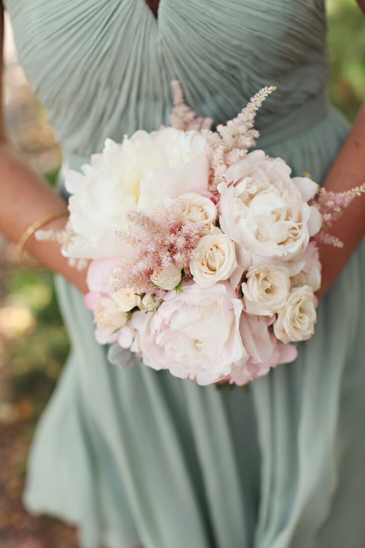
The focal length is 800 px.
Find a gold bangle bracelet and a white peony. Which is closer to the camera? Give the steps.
Gold bangle bracelet: pixel (31, 232), depth ≈ 79.5 cm
White peony: pixel (129, 186), depth ≈ 65.8 cm
Comparison: 65.8 < 79.5
Answer: white peony
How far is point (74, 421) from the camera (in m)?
1.08
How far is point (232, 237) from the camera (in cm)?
62.4
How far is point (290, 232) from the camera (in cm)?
62.7
